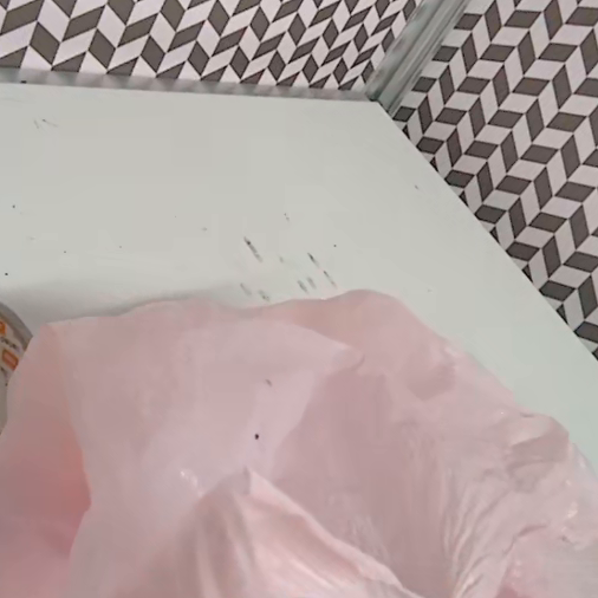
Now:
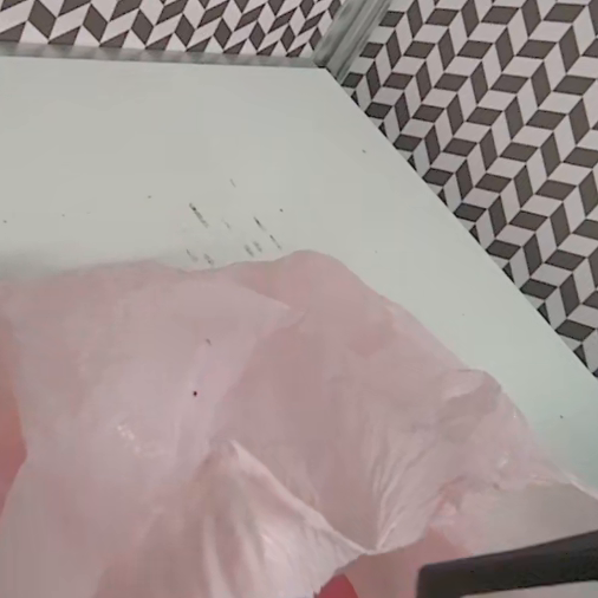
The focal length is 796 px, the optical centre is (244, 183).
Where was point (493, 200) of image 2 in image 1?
[547, 239]
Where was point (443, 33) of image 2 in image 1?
[498, 69]
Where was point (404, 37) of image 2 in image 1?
[458, 72]
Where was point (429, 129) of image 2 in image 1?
[482, 165]
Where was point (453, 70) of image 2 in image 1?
[507, 106]
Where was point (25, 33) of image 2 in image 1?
[83, 63]
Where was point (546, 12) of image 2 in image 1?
out of view
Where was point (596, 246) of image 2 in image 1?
out of view
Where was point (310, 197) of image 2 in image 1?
[364, 234]
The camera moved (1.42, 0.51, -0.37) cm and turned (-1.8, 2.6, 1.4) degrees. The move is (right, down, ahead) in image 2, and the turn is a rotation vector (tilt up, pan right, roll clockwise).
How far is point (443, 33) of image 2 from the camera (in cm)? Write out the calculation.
Match in image 1: (498, 69)
Lens distortion: small, but non-square pixels can throw off triangulation
Depth ≈ 80.1 cm
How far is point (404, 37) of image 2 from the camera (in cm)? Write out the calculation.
Match in image 1: (458, 72)
Lens distortion: small, but non-square pixels can throw off triangulation
Depth ≈ 82.7 cm
